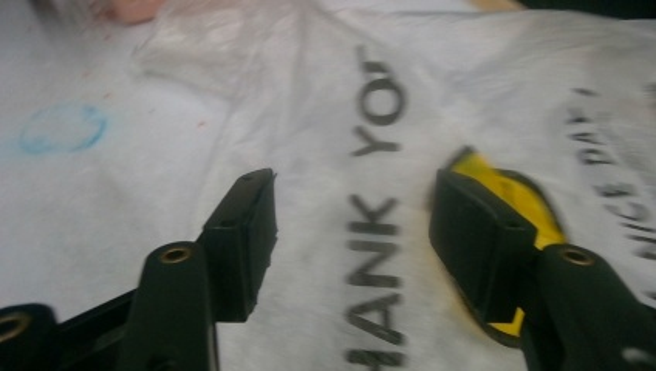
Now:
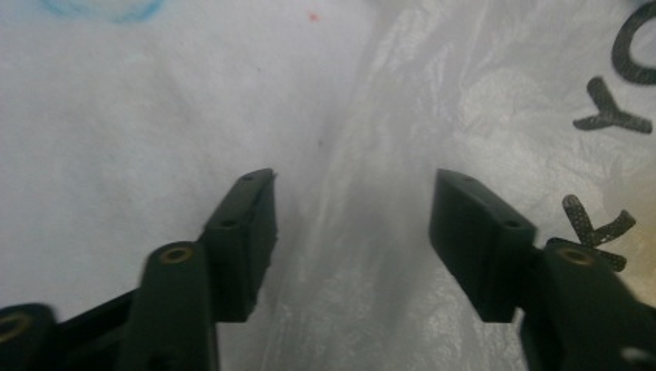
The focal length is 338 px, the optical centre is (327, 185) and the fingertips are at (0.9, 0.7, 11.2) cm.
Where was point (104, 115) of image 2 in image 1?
[66, 207]
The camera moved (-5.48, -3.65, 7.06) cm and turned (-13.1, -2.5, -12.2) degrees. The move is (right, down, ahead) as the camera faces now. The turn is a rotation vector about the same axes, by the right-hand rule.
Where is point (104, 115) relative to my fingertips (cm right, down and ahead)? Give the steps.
Match in image 1: (66, 207)
Lens distortion: small
Corrected for the turn = (66, 207) rotated by (13.1, 2.5, 12.2) degrees = (91, 76)
Parallax in y = 76 - 115 = -39 px
Pixels from centre = 76 - 185 = -109 px
Depth = (focal length * move down - pixels from centre * move ahead) / parallax = (338 * (-3.65) - (-109) * 7.06) / (-39) = (-1233.7 - (-769.54)) / (-39) = -464.16 / (-39) = 11.9 cm
Right of the camera = (x - centre x) * depth / focal length = (104 - 327) * 11.9 / 338 = -7.9 cm
Down from the camera = (y - centre y) * depth / focal length = (115 - 185) * 11.9 / 338 = -2.5 cm
From the fingertips = (right, down, depth) - fingertips = (-7.9, -2.5, 11.9) - (0.9, 0.7, 11.2) = (-8.8, -3.2, 0.7) cm
Between the fingers? no
